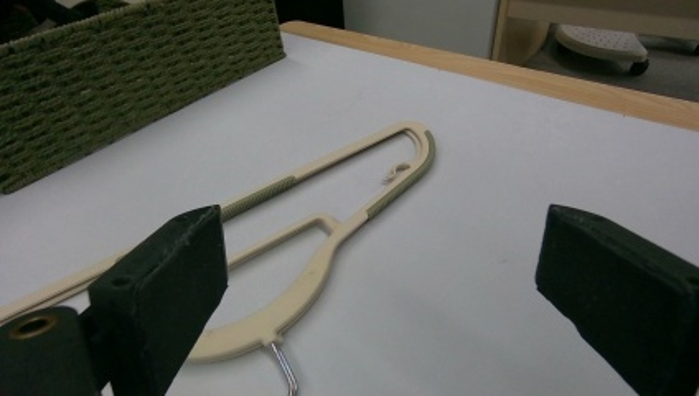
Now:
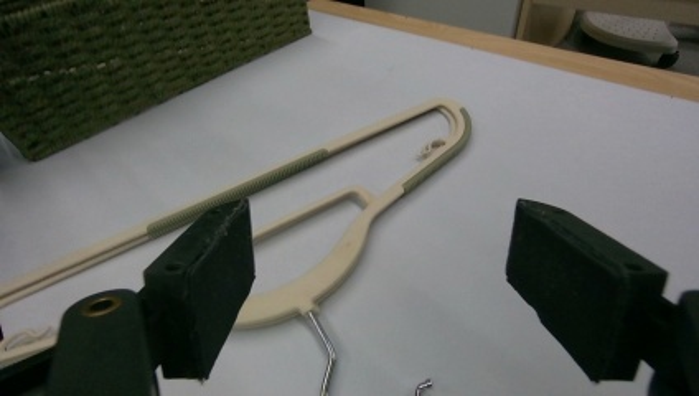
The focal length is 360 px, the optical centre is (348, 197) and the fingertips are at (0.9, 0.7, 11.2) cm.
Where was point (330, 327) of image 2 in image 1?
[293, 357]
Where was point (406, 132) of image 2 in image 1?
[372, 157]
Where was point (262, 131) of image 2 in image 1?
[234, 158]
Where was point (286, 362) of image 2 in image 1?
[248, 394]
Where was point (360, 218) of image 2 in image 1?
[325, 245]
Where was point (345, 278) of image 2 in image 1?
[309, 306]
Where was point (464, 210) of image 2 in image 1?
[426, 234]
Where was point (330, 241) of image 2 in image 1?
[296, 269]
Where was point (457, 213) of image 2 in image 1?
[420, 237]
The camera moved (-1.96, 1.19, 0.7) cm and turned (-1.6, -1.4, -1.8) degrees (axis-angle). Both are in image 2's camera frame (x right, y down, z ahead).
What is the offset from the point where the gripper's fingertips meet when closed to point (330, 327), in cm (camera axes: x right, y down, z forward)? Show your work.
Match in image 1: (293, 357)
Lens distortion: small
With the camera's turn undone = (293, 357) rotated by (1.6, 1.4, 1.8) degrees = (298, 343)
Shift in x = 298 - 330 = -32 px
Pixels from centre = 298 - 348 = -50 px
Depth = (focal length · move right - pixels from centre · move ahead) / shift = (360 · (-1.96) - (-50) · 0.7) / (-32) = (-705.6 - (-35)) / (-32) = -670.6 / (-32) = 21.0 cm
Right of the camera = (x - centre x) · depth / focal length = (330 - 348) · 21.0 / 360 = -1.1 cm
Down from the camera = (y - centre y) · depth / focal length = (327 - 197) · 21.0 / 360 = 7.6 cm
Offset = (right, down, depth) - fingertips = (-1.1, 7.6, 21.0) - (0.9, 0.7, 11.2) = (-2.0, 6.9, 9.8) cm
Between the fingers? no
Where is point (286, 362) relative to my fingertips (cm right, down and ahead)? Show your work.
Match in image 1: (248, 394)
Lens distortion: small
With the camera's turn undone = (248, 394) rotated by (1.6, 1.4, 1.8) degrees = (253, 377)
Shift in x = 253 - 286 = -33 px
Pixels from centre = 253 - 348 = -95 px
Depth = (focal length · move right - pixels from centre · move ahead) / shift = (360 · (-1.96) - (-95) · 0.7) / (-33) = (-705.6 - (-66.5)) / (-33) = -639.1 / (-33) = 19.4 cm
Right of the camera = (x - centre x) · depth / focal length = (286 - 348) · 19.4 / 360 = -3.3 cm
Down from the camera = (y - centre y) · depth / focal length = (362 - 197) · 19.4 / 360 = 8.9 cm
Offset = (right, down, depth) - fingertips = (-3.3, 8.9, 19.4) - (0.9, 0.7, 11.2) = (-4.2, 8.2, 8.2) cm
Between the fingers? no
